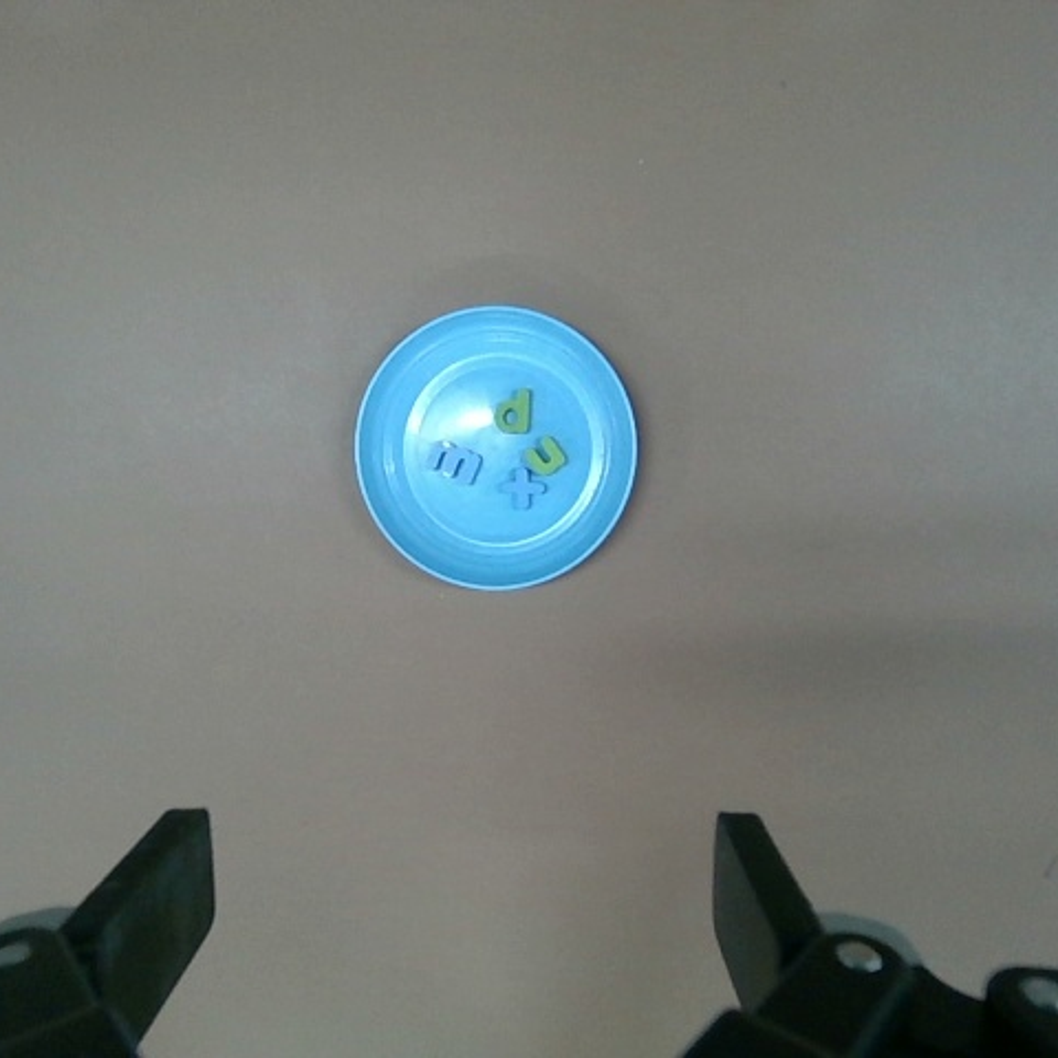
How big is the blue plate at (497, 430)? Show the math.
Real size ≈ 19.8 cm
Edges: (495, 307), (495, 589)
Size in pixels = 589 - 307 = 282 px
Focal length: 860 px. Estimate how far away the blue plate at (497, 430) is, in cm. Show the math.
Depth = focal length * real size / size in pixels = 860 * 19.8 / 282 = 60.4 cm
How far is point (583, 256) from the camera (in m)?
0.607
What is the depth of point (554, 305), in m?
0.612
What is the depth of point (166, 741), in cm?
66.1
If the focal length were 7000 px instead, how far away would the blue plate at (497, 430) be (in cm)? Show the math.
Depth = focal length * real size / size in pixels = 7000 * 19.8 / 282 = 491.5 cm
